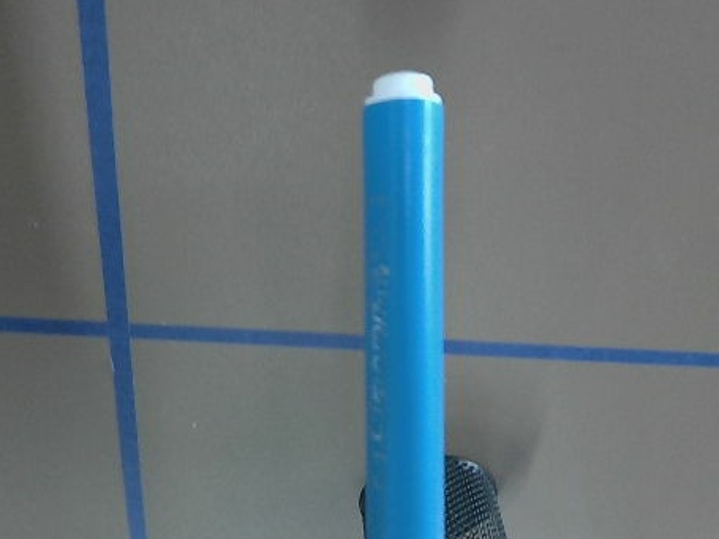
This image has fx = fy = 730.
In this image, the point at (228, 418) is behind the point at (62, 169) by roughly 9 centimetres.
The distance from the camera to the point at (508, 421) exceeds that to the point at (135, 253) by 8 centimetres.
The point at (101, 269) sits 33 centimetres from the camera.
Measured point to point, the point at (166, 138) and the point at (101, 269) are 8 centimetres apart.
